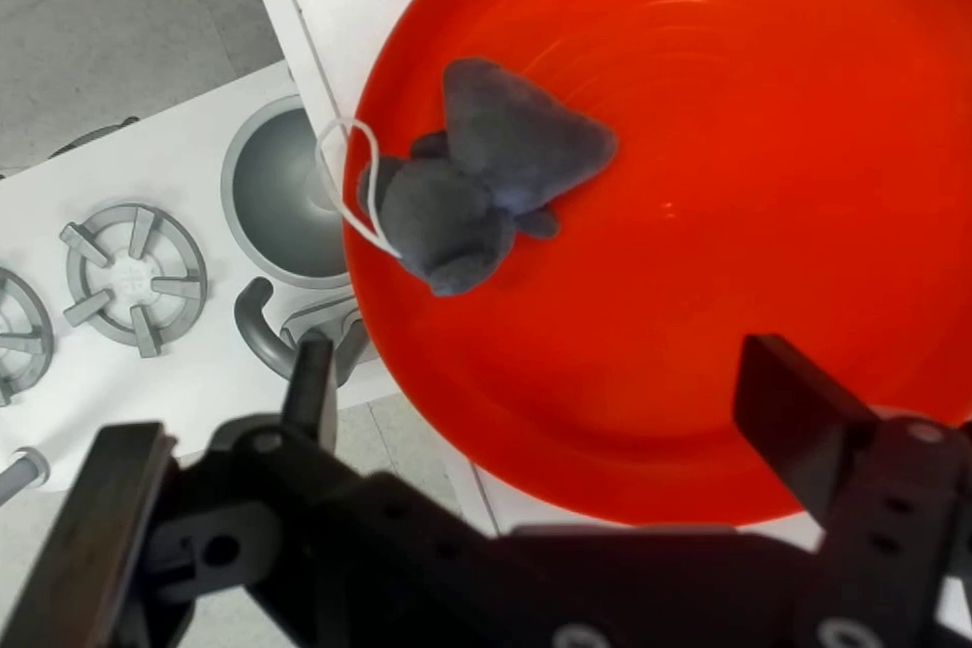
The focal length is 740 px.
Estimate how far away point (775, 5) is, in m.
0.20
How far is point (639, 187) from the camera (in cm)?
21.6
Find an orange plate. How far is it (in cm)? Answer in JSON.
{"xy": [807, 59], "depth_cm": 19.7}
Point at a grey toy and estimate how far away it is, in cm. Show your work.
Pixel: (521, 147)
Endpoints: (413, 275), (544, 92)
Apparent size = sqrt((544 - 413)^2 + (275 - 92)^2) = 225 px
Real size ≈ 6.0 cm
Distance = focal length * real size / apparent size = 740 * 6.0 / 225 = 19.7 cm
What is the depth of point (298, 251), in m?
0.65
